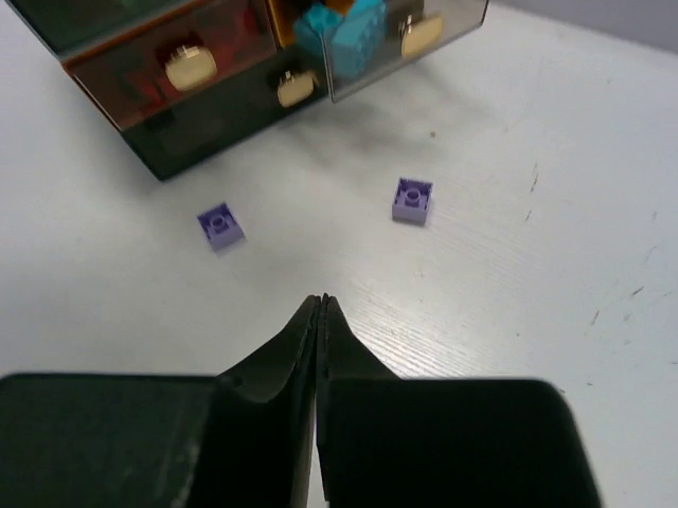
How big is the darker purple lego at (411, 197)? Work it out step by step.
Real span: about 3.8 cm
Edge pixels: (407, 220), (416, 180)
Span in the image = sqrt((416 - 407)^2 + (220 - 180)^2) = 41 px
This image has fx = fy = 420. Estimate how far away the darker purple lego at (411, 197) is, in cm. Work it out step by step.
Distance = focal length * real span / span in the image = 420 * 3.8 / 41 = 38.9 cm
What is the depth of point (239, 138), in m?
0.440
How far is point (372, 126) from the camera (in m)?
0.440
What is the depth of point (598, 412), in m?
0.307
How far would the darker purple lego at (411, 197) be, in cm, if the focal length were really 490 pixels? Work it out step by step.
Distance = focal length * real span / span in the image = 490 * 3.8 / 41 = 45.4 cm
